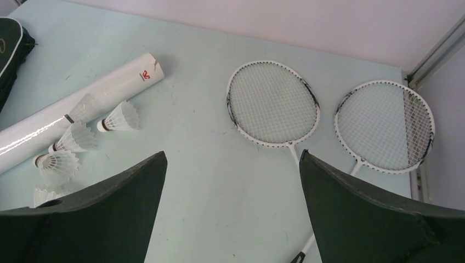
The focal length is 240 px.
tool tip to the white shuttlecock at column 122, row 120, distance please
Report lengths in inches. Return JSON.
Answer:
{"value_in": 14.9}
